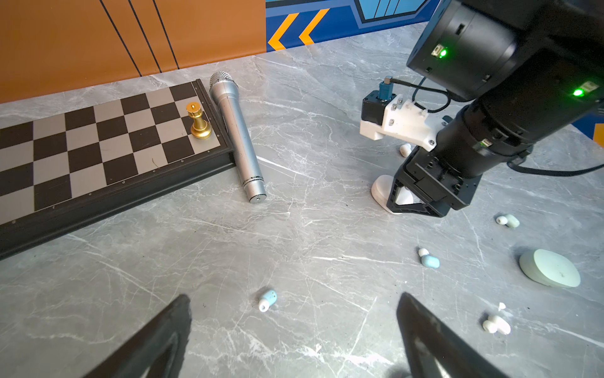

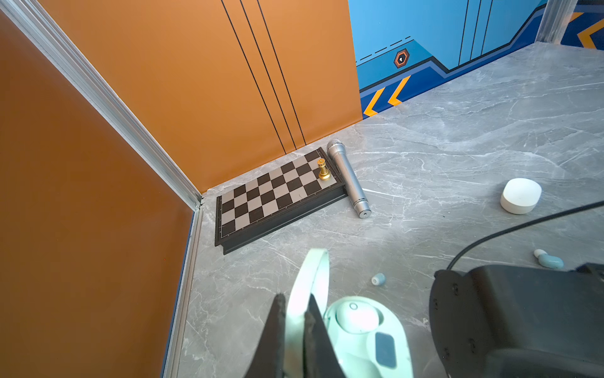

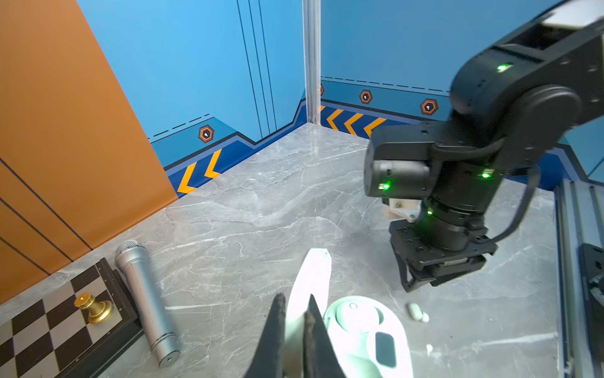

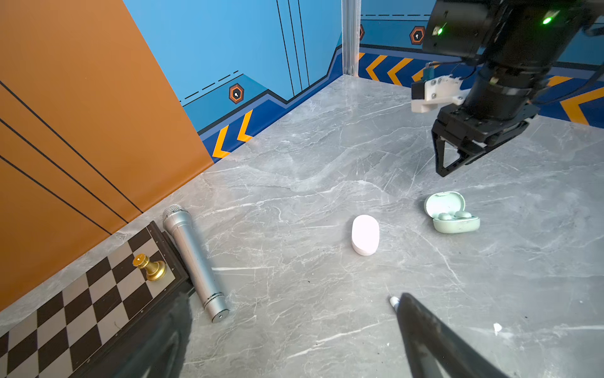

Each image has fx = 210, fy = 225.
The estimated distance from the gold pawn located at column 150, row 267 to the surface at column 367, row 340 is thirty-two centimetres.
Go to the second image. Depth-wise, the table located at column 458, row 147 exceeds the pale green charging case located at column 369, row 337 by thirty-seven centimetres.
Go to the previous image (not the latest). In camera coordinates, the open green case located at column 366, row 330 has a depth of ten centimetres.
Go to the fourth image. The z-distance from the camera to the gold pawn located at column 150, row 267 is thirty-two centimetres.
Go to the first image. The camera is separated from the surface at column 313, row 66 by forty-eight centimetres.
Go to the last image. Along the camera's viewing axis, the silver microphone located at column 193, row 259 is thirty-five centimetres out.
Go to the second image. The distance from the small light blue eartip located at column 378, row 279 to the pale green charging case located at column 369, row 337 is twenty-six centimetres.
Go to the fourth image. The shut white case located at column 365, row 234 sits thirty-three centimetres from the camera.
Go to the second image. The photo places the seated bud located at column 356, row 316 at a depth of eleven centimetres.
